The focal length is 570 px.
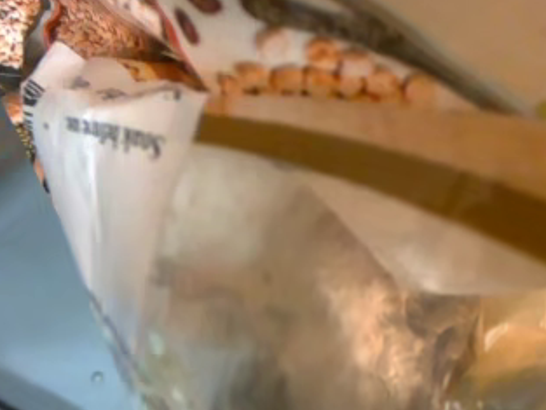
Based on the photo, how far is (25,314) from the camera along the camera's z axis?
1.128 ft

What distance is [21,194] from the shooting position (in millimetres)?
342

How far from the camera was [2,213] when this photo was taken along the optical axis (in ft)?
1.117

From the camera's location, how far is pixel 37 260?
345mm

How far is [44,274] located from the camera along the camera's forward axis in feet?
1.133
